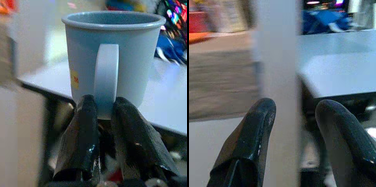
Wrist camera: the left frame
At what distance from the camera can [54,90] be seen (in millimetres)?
301

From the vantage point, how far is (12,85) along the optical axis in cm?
47.2

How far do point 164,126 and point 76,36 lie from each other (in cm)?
22.9

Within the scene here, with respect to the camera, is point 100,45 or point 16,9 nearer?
point 100,45

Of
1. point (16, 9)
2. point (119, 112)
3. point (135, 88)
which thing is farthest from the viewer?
point (16, 9)

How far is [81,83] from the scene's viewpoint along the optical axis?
12.9 centimetres

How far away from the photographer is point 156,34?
11.2cm

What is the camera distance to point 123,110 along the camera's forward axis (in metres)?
0.076

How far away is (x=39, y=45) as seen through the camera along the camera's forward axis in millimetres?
390

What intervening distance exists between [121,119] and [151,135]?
0.015 metres

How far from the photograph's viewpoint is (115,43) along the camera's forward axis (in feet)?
0.329

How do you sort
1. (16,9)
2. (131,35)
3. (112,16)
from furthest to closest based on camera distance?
(16,9) > (112,16) > (131,35)

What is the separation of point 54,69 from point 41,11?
0.135 m

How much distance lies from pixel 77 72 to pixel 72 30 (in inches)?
1.29

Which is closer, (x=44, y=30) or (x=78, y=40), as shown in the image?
(x=78, y=40)

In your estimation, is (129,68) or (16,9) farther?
(16,9)

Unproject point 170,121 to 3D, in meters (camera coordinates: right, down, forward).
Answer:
(0.141, 0.051, 0.288)

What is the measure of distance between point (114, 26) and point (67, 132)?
66mm

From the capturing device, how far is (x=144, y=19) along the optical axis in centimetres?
14.2

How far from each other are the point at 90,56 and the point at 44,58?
1.060ft

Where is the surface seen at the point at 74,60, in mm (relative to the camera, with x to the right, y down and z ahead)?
(-15, -26, 123)

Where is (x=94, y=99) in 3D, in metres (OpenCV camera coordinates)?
(0.001, 0.004, 0.091)

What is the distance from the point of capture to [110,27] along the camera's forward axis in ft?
0.303
